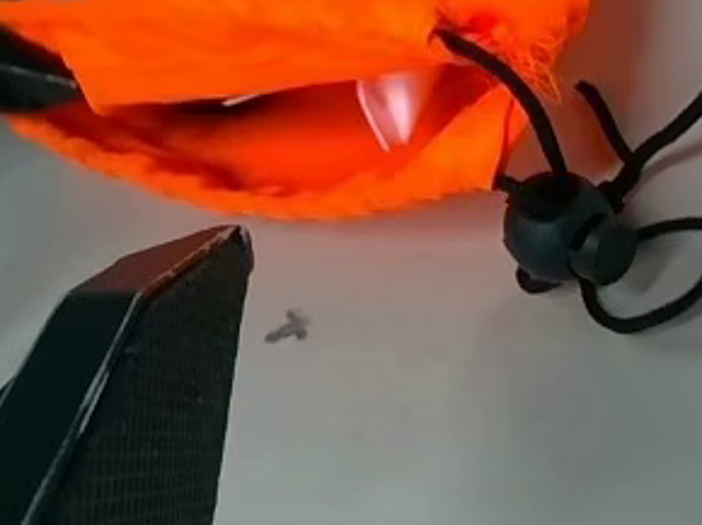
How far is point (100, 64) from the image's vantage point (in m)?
0.175

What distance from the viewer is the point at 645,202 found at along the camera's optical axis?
0.504ft

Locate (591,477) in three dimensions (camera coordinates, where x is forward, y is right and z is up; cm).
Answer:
(13.3, 3.3, -3.0)

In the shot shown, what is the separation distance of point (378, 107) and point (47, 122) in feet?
0.242

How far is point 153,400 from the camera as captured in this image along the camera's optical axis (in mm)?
77

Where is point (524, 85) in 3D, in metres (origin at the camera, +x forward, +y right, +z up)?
(0.141, 0.026, 0.027)

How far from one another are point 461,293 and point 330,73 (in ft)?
0.139

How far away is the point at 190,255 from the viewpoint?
90 mm

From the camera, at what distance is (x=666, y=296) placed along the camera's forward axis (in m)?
0.143

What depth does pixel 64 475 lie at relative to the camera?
0.211ft

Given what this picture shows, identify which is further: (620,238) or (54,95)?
(54,95)

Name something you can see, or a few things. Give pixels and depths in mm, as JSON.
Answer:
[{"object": "black drawstring toggle", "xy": [557, 226], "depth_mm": 138}]

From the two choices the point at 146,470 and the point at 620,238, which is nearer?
the point at 146,470

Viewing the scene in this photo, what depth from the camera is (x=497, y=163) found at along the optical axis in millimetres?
147

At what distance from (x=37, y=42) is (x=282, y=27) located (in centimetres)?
5.8

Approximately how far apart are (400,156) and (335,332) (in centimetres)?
3.3

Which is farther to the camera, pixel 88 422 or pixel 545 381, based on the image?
pixel 545 381

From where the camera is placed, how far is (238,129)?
0.193 metres
